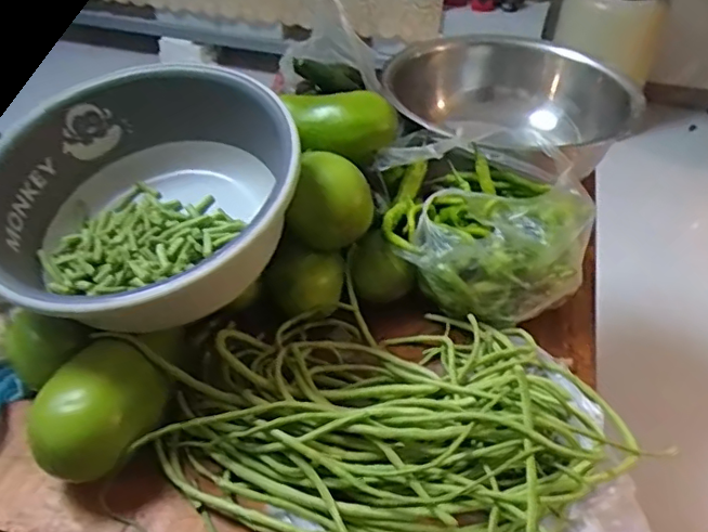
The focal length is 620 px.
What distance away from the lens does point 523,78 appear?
102.8 cm

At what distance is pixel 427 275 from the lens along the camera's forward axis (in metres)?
0.667

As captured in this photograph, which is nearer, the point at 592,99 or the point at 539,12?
the point at 592,99

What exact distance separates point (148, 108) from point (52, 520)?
16.67 inches

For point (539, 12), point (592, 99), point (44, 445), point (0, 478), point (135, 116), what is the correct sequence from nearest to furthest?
1. point (44, 445)
2. point (0, 478)
3. point (135, 116)
4. point (592, 99)
5. point (539, 12)

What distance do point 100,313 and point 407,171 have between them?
395 mm

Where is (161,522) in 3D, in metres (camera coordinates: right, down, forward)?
(-0.162, 0.217, 0.522)

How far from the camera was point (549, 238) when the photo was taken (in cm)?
64.9

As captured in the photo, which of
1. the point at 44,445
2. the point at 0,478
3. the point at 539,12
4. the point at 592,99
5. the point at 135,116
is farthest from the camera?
the point at 539,12

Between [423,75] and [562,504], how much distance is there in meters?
0.690

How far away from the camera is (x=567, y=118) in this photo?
0.954 m

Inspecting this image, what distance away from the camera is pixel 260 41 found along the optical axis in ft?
7.909

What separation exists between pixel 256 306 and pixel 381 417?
0.651ft

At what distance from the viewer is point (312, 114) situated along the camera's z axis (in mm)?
732

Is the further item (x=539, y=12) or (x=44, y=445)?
(x=539, y=12)

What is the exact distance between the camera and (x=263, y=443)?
54.1 centimetres

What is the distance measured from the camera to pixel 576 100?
3.046 feet

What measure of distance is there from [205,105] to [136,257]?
18.2 cm

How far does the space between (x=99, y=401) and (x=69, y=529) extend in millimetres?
109

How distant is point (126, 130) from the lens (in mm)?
696

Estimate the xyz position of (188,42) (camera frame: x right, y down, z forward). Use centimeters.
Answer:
(-67.0, -90.5, 256.8)

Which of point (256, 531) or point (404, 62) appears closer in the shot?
point (256, 531)

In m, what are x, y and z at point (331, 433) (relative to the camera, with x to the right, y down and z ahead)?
(-0.019, 0.149, 0.547)
